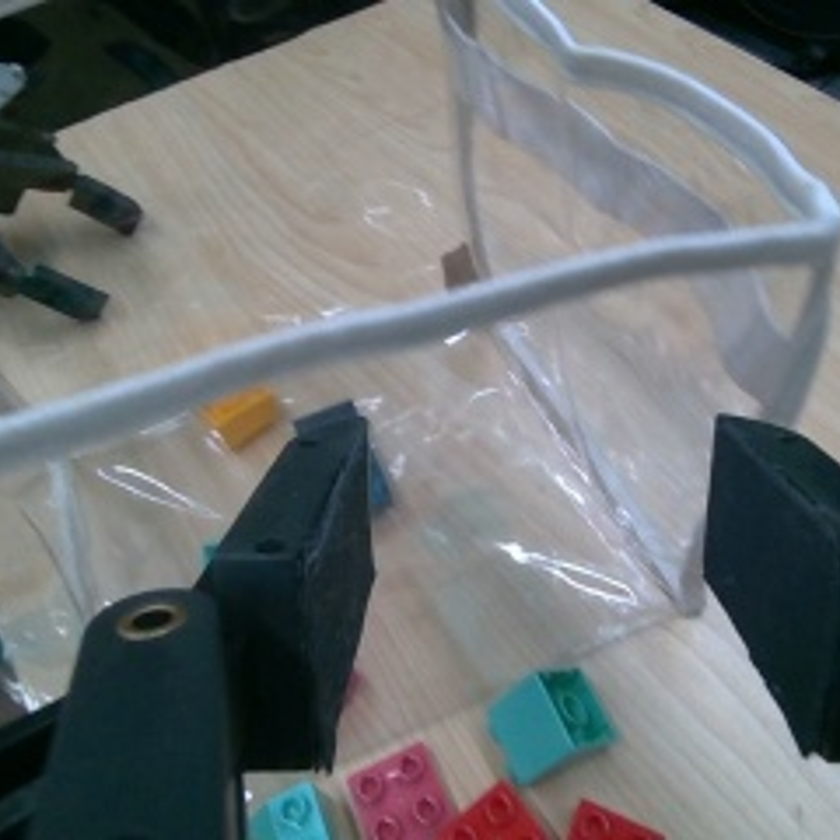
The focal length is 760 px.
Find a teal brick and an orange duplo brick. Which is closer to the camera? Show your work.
Teal brick: at (547, 719), depth ≈ 27.3 cm
Orange duplo brick: at (239, 428), depth ≈ 36.9 cm
Compare the depths: 27.3 < 36.9
Closer to the camera: teal brick
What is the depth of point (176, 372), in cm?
13.6
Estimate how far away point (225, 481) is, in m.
0.37
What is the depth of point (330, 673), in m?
0.08
